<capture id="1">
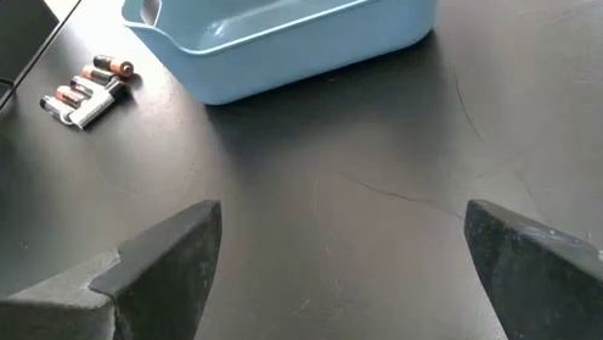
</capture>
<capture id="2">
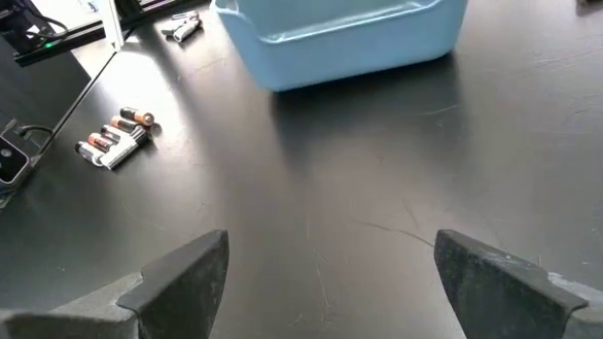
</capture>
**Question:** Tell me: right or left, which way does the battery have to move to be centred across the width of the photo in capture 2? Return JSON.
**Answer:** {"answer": "right"}

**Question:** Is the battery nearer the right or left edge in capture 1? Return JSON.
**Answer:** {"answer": "left"}

